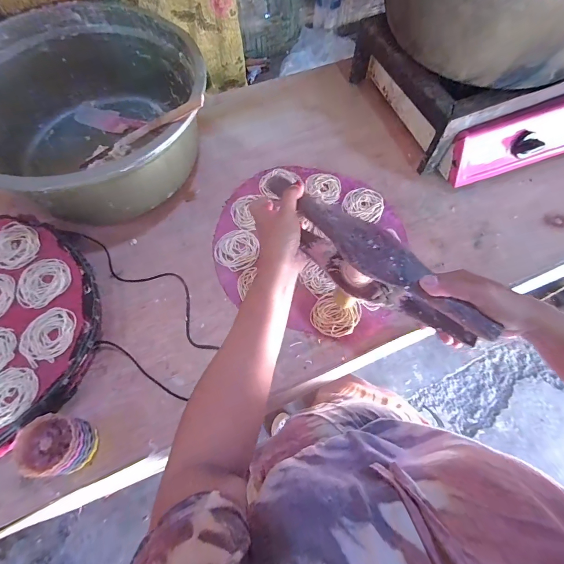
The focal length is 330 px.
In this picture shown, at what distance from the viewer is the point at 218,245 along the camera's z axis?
0.590 metres

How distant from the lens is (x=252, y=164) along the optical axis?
66.2 cm

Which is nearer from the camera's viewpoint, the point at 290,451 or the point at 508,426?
the point at 290,451

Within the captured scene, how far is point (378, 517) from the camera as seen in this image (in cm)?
25.3

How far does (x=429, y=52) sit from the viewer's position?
0.546 meters

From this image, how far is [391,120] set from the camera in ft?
2.366

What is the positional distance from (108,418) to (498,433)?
1.457m

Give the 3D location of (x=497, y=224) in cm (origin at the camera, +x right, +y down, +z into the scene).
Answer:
(40.3, -11.1, 62.4)

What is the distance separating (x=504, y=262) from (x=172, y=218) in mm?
612

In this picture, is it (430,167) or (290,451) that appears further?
(430,167)

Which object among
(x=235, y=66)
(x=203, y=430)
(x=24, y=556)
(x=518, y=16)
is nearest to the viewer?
(x=203, y=430)

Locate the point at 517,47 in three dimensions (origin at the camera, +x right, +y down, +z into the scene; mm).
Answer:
(331, -332, 457)

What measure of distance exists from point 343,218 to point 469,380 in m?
1.363

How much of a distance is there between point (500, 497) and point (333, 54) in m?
0.966

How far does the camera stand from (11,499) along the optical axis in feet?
1.439

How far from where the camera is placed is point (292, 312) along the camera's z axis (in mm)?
546

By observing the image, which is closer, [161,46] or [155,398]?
[155,398]

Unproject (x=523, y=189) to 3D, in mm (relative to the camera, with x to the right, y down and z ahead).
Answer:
(480, -187, 661)

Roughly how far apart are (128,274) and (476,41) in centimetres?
65.0

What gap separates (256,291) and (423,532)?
248 mm

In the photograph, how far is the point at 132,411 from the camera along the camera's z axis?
0.481 metres

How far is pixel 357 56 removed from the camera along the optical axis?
71.6 centimetres

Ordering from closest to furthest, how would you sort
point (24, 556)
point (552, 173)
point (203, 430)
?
point (203, 430), point (552, 173), point (24, 556)
